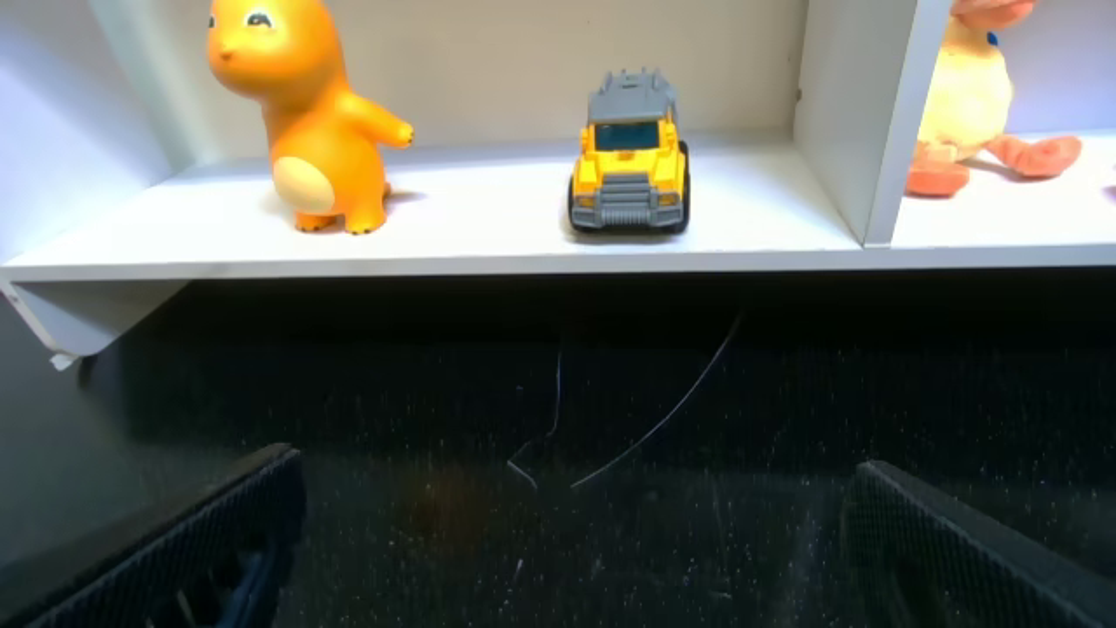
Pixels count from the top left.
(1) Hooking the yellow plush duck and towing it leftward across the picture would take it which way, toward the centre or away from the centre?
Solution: toward the centre
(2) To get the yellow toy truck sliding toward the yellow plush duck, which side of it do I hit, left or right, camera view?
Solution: left
